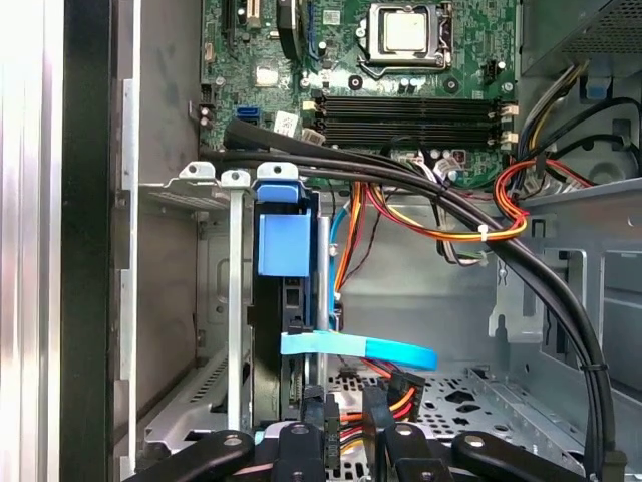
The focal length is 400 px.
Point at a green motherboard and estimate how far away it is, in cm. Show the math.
Location: (246, 70)
Edge pixels: (202, 73), (514, 73)
Size in the image = 514 - 202 = 312 px
Actual size ≈ 24.5 cm
Distance from the camera = focal length · actual size / size in the image = 400 · 24.5 / 312 = 31.4 cm
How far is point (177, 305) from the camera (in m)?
0.271
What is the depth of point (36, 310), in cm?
32.8
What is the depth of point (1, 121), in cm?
32.4
